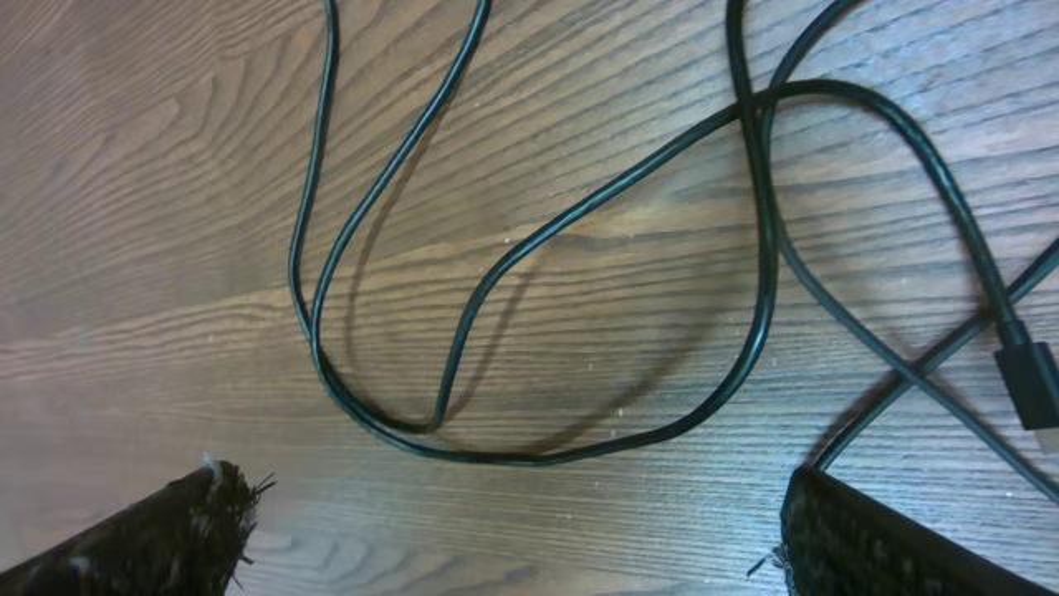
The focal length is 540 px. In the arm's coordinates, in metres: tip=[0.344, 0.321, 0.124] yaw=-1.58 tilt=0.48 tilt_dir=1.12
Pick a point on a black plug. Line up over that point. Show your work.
Black plug: at (1023, 358)
Where the gripper would land: (670, 314)
Error right in the image: about 0.105 m
Error up in the image: about 0.003 m
Image right, in the arm's axes = (cos(yaw), sin(yaw)) = (cos(-1.58), sin(-1.58)) = (-0.009, -1.000)
Image up, in the arm's axes = (-sin(yaw), cos(yaw)) = (1.000, -0.009)
Move = error right * image right + error up * image up = 0.105 * (-0.009, -1.000) + 0.003 * (1.000, -0.009) = (0.002, -0.105) m
New position = tip + move = (0.344, 0.321) + (0.002, -0.105) = (0.346, 0.216) m
Length of the move = sqrt(0.002^2 + (-0.105)^2) = 0.105 m
Lined up to begin with (within 0.02 m)? 0.105 >= 0.02, so no
